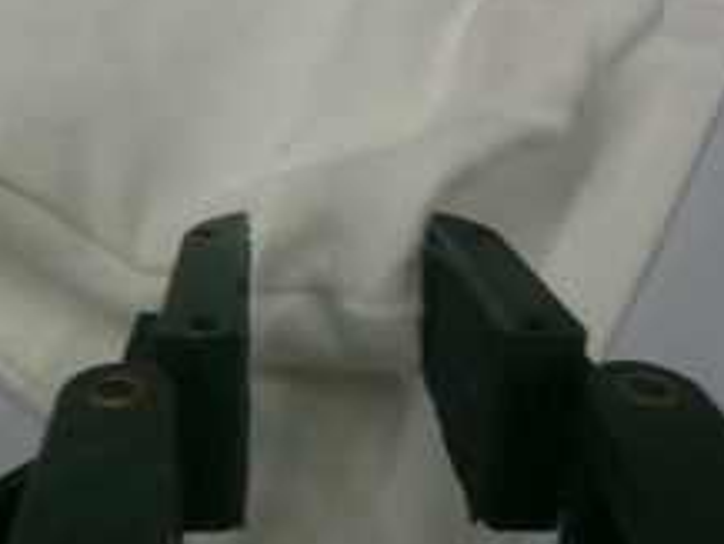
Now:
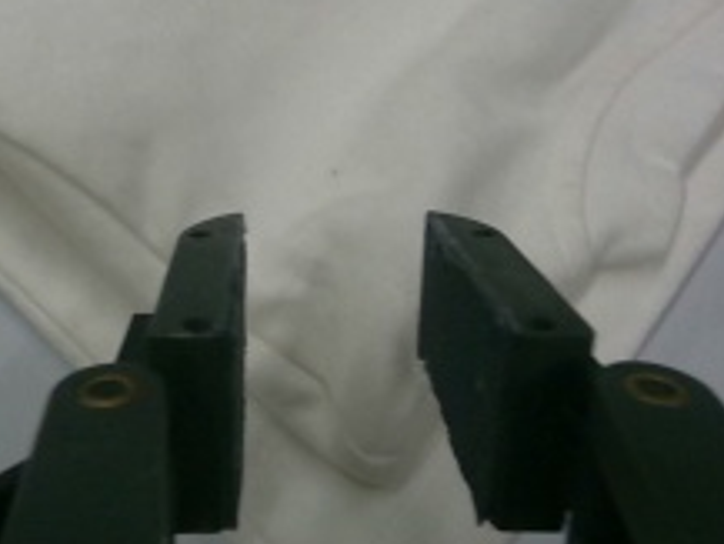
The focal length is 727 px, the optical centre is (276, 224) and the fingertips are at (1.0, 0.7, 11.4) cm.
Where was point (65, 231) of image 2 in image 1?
[2, 239]
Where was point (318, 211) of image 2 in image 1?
[274, 184]
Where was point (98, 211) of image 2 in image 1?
[38, 212]
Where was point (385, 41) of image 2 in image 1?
out of view
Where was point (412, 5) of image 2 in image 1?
out of view
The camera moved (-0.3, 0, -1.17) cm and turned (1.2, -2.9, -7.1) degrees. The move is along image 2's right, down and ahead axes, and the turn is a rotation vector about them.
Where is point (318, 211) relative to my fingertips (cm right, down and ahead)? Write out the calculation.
Match in image 1: (274, 184)
Lens distortion: small
Corrected for the turn = (274, 184) rotated by (-1.2, 2.9, 7.1) degrees = (315, 202)
Shift in y = 202 − 211 = -9 px, too small to triangulate
Depth by eye ≈ 13.1 cm
Right of the camera = (x − centre x) × depth ÷ focal length = (318 − 276) × 13.1 ÷ 727 = 0.8 cm
Down from the camera = (y − centre y) × depth ÷ focal length = (211 − 224) × 13.1 ÷ 727 = -0.2 cm
From the fingertips = (right, down, depth) − fingertips = (0.8, -0.2, 13.1) − (1.0, 0.7, 11.4) = (-0.2, -0.9, 1.7) cm
Would closing now pinch that exact spot? no
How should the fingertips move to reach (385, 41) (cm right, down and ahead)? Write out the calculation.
Match in image 1: out of view, so can't triangulate
Depth by eye ≈ 16.7 cm
Right of the camera = (x − centre x) × depth ÷ focal length = (385 − 276) × 16.7 ÷ 727 = 2.5 cm
Down from the camera = (y − centre y) × depth ÷ focal length = (41 − 224) × 16.7 ÷ 727 = -4.2 cm
From the fingertips = (right, down, depth) − fingertips = (2.5, -4.2, 16.7) − (1.0, 0.7, 11.4) = (1.5, -4.9, 5.3) cm
Would closing now pinch that exact spot? no
